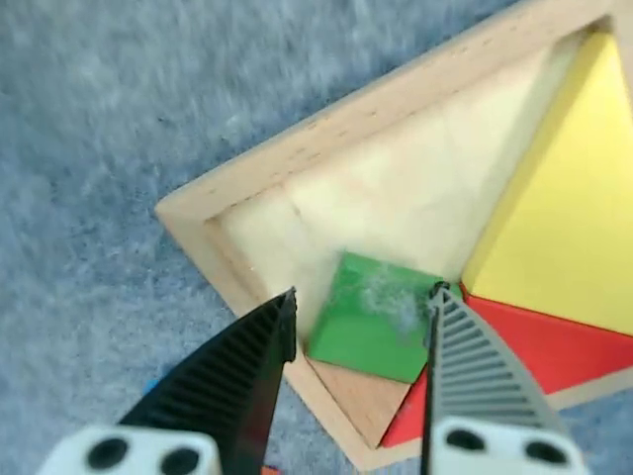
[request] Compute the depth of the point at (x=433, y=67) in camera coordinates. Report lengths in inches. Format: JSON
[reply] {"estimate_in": 3.8}
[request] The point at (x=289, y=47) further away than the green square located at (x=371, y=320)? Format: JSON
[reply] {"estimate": false}
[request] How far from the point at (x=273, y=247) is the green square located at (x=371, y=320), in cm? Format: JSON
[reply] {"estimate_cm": 3.5}
